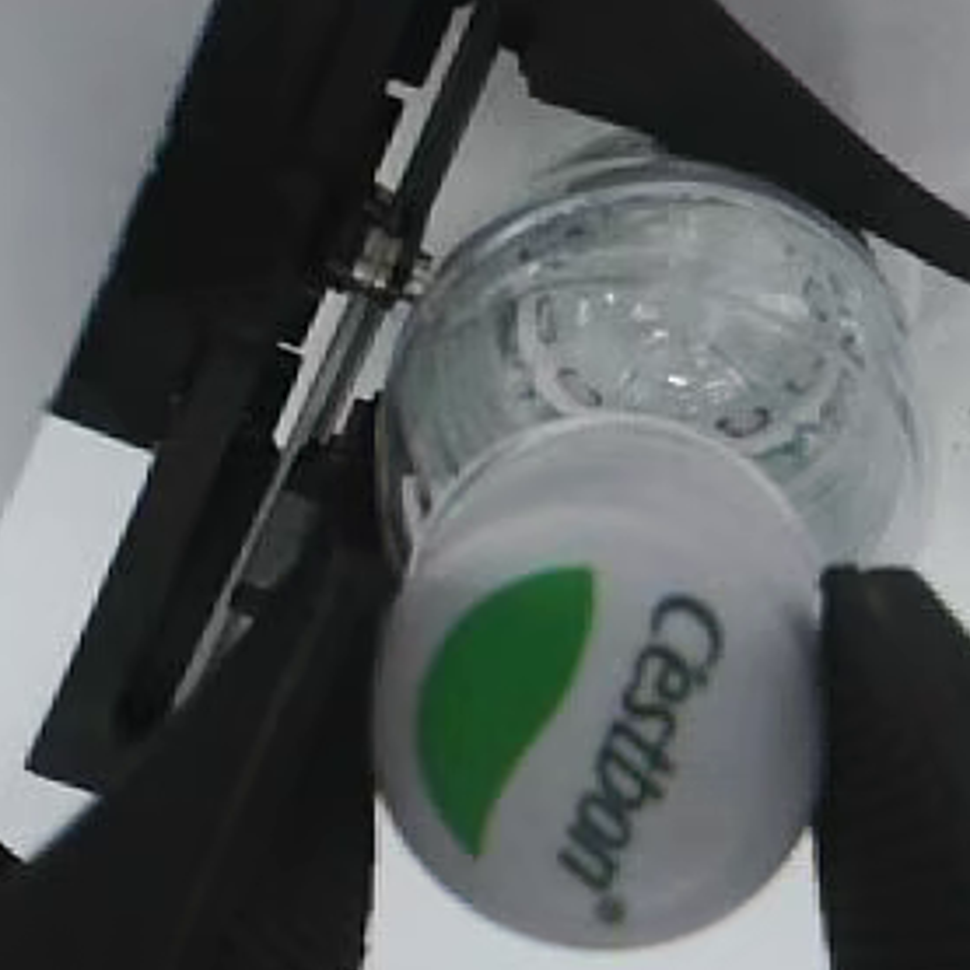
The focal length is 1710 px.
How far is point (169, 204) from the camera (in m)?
0.176
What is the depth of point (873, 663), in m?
0.102
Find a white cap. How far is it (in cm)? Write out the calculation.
Pixel: (600, 695)
Edges: (598, 418), (598, 947)
Apparent size = 947 − 418 = 529 px
True size ≈ 3.5 cm
Distance = focal length × true size ÷ apparent size = 1710 × 3.5 ÷ 529 = 11.3 cm
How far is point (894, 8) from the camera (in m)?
0.270
